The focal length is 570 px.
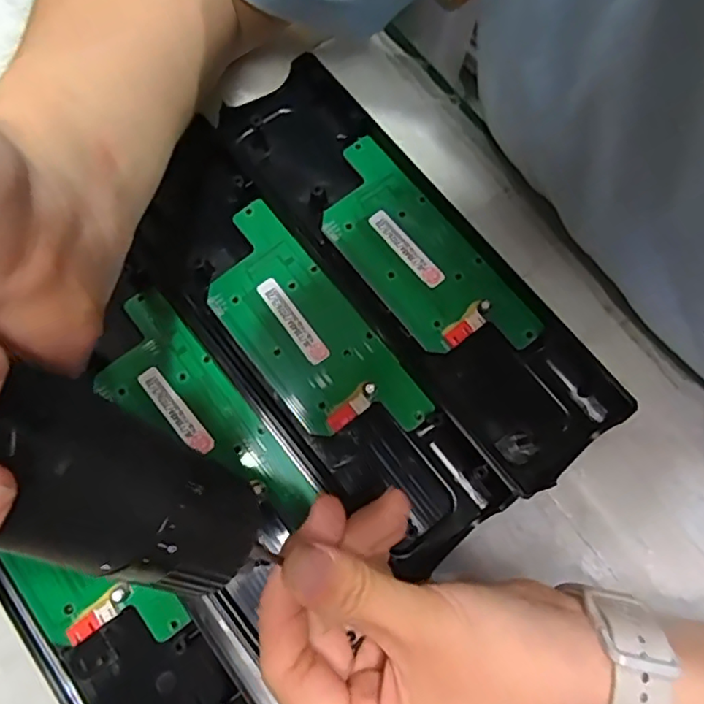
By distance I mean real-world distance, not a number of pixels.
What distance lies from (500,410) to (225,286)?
0.489 feet

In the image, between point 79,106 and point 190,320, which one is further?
point 190,320

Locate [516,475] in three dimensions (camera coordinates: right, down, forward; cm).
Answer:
(7.8, 5.9, 27.0)

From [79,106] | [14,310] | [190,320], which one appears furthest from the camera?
[190,320]

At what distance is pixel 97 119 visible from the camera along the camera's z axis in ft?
0.511

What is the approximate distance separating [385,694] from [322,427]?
115mm

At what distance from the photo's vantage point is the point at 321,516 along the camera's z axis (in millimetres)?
198

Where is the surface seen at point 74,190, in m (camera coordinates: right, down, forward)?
(-0.062, -0.036, 0.127)

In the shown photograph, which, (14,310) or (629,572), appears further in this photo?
(629,572)

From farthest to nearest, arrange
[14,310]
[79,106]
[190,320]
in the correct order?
[190,320] → [79,106] → [14,310]

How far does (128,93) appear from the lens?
171 millimetres

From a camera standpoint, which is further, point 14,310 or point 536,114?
point 536,114

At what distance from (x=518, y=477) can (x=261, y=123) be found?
0.752ft

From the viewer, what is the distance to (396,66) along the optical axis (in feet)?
1.103

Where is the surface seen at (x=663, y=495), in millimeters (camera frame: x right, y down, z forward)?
(151, 70, 276)

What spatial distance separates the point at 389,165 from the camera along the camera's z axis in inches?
11.76

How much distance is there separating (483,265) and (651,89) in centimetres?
10.6

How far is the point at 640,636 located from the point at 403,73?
304 mm

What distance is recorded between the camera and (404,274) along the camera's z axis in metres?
0.286

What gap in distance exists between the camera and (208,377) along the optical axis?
27.3 centimetres

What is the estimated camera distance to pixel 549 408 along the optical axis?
0.916 feet

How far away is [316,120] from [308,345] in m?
0.128

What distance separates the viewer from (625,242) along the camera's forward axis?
0.840 feet
